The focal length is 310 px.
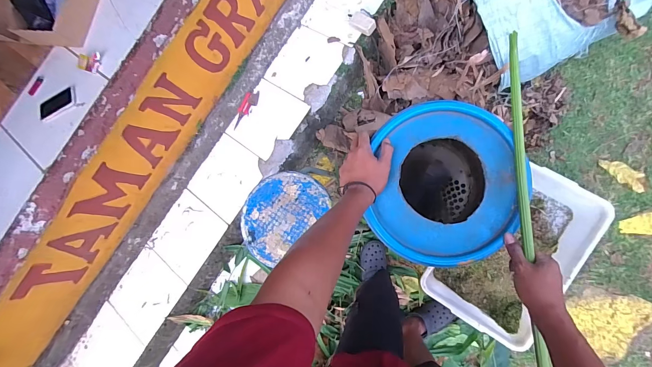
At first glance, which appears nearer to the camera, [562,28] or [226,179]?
[562,28]

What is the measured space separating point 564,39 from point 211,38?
4.346 ft

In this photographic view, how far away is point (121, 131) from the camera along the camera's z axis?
119.6 centimetres

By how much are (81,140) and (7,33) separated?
0.893m

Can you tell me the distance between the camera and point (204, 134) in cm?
149.6

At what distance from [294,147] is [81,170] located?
2.603 feet

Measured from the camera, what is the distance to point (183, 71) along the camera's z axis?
4.098 feet

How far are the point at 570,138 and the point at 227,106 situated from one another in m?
1.524

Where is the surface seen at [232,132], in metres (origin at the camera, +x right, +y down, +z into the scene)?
(-0.439, -0.241, 1.469)

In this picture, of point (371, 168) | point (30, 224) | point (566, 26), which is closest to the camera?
point (371, 168)

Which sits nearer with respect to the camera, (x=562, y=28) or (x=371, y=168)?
(x=371, y=168)

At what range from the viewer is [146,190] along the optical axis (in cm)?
145.1

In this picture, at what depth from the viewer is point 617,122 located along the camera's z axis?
123.7 cm

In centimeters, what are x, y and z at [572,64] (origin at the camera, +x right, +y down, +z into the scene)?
(105.9, -51.0, 128.2)

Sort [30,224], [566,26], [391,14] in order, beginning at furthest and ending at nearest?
1. [391,14]
2. [30,224]
3. [566,26]

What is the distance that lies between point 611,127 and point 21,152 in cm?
241.0

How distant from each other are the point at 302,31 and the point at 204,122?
64.3 cm

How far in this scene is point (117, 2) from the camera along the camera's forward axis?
1278 millimetres

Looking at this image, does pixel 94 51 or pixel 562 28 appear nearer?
pixel 562 28

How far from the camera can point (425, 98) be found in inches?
48.16

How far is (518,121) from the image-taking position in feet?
1.732

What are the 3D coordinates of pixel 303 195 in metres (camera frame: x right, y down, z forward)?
(-0.076, 0.041, 1.046)

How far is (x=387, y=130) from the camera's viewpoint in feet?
1.970
